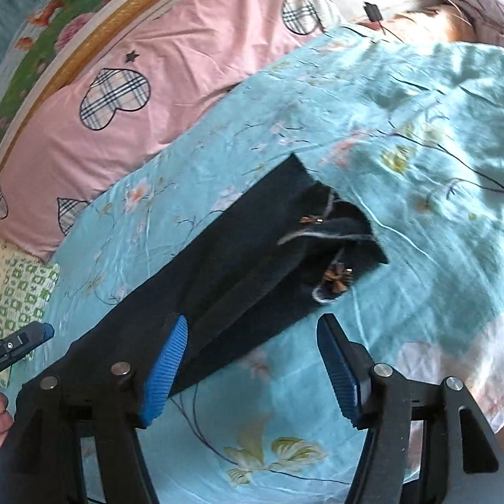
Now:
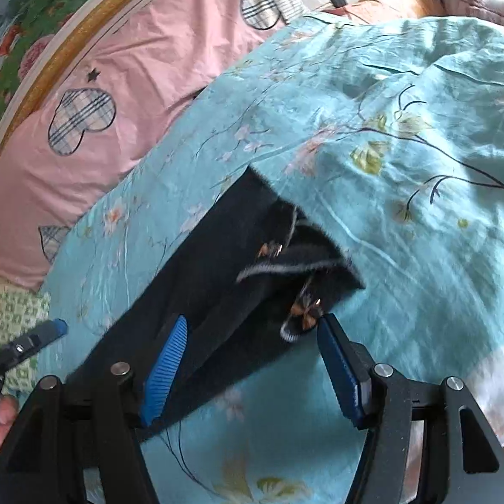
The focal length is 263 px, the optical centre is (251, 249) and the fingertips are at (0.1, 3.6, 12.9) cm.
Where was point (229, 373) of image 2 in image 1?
[258, 332]
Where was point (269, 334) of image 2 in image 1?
[302, 296]
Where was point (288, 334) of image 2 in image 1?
[320, 297]
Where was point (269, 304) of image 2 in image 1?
[302, 270]
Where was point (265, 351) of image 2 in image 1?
[298, 311]
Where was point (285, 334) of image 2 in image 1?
[317, 297]
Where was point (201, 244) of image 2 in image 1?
[235, 221]
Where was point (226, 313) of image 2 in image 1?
[262, 275]
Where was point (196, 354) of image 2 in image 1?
[220, 320]
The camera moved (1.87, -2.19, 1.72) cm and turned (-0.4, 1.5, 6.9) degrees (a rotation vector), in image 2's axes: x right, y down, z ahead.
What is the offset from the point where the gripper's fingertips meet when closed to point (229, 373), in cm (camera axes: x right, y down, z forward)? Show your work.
In image 1: (258, 332)
Lens distortion: too large to triangulate
Estimated depth ≈ 14.1 cm
Right of the camera ≈ -1.3 cm
Down from the camera ≈ 7.2 cm
From the fingertips = (right, down, depth) − fingertips = (-1.3, 7.2, 14.1) − (0.1, 3.6, 12.9) = (-1.4, 3.6, 1.2) cm
Would closing now pinch that exact spot? no
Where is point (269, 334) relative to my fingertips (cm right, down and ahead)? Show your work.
In image 1: (302, 296)
Lens distortion: small
With the camera's turn undone = (302, 296) rotated by (0.4, -1.5, -6.9) degrees = (300, 288)
Parallax in y = 288 − 334 = -46 px
Pixels from centre = 288 − 249 = 39 px
Depth = (focal length × move down − pixels from centre × move ahead) ÷ parallax = (263 × (-2.19) − 39 × 1.72) ÷ (-46) = (-575.97 − 67.08) ÷ (-46) = -643.05 ÷ (-46) = 14.0 cm
Right of the camera ≈ 1.0 cm
Down from the camera ≈ 4.7 cm
From the fingertips = (right, down, depth) − fingertips = (1.0, 4.7, 14.0) − (0.1, 3.6, 12.9) = (0.9, 1.1, 1.1) cm
Would closing now pinch that exact spot? maybe
